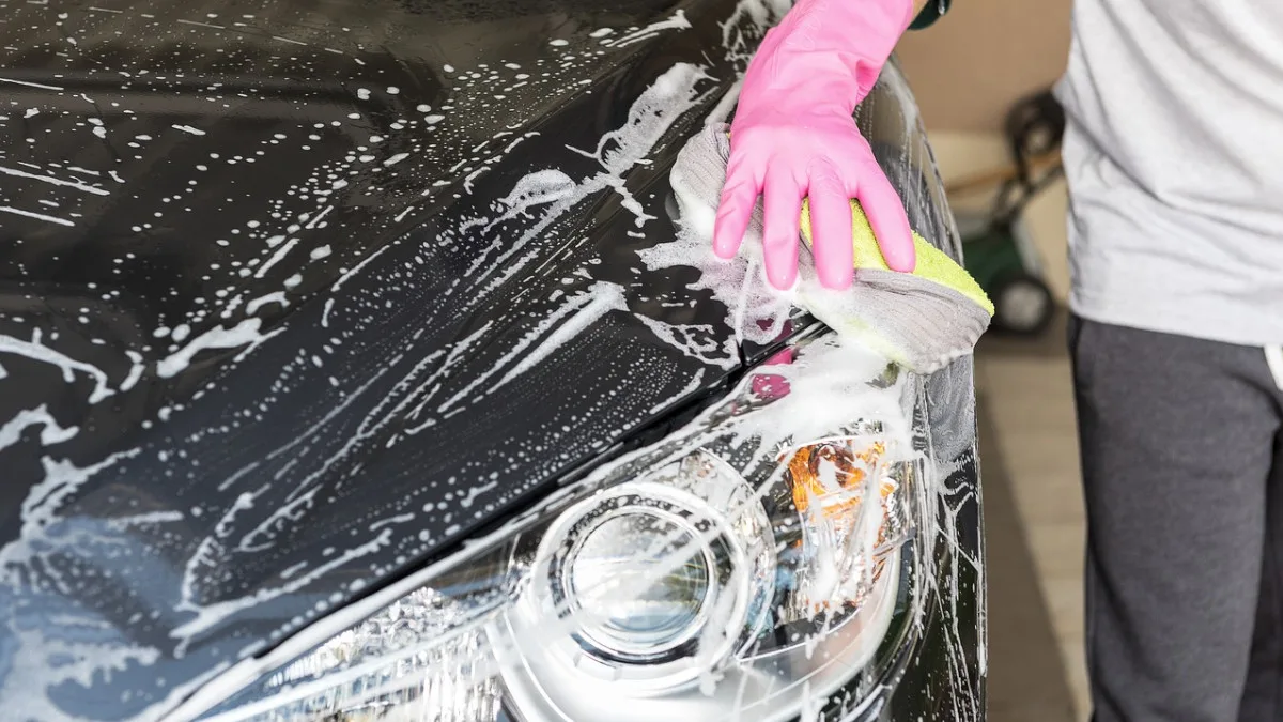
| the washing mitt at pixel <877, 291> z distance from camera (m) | 0.843 |
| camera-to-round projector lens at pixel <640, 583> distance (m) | 0.748 |
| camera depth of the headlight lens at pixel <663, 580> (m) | 0.750 |
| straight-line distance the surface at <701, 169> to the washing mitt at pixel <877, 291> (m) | 0.141 |
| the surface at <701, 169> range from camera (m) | 0.903 |
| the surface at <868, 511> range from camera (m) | 0.778 |
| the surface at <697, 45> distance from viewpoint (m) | 1.039 |
